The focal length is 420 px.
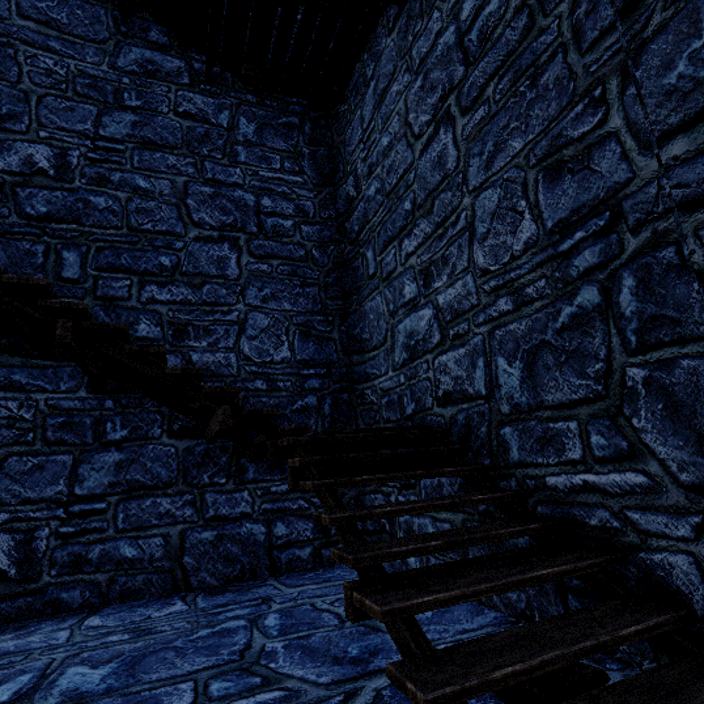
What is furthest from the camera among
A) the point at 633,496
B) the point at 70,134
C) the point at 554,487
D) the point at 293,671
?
the point at 70,134

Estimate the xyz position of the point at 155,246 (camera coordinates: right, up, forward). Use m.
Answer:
(-2.85, 1.51, 6.06)

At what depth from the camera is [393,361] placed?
5518 millimetres

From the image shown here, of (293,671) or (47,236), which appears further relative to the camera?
(47,236)

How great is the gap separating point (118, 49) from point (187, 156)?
203 centimetres

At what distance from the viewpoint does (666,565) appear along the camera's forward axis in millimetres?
2403

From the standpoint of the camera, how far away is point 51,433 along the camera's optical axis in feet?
16.3

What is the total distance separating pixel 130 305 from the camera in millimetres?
5711

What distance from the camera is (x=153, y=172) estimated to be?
6372 millimetres

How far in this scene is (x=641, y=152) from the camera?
2636mm

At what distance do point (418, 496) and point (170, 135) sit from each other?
6.50 metres

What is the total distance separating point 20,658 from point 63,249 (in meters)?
4.64

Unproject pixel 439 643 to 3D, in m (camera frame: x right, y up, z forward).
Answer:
(0.65, -2.19, 3.10)

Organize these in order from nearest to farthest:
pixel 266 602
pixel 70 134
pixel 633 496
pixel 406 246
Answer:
pixel 633 496
pixel 266 602
pixel 406 246
pixel 70 134

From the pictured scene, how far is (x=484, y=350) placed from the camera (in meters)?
3.89

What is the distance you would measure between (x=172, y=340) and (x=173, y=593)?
321 cm

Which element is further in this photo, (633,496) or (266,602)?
(266,602)

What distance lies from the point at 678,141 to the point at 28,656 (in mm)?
6044

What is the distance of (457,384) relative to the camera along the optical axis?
4.25 metres

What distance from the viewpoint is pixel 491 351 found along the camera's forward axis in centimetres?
381

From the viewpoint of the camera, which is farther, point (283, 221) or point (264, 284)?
point (283, 221)

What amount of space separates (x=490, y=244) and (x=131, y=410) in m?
4.71

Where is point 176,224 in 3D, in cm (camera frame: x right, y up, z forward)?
(-263, 189, 627)
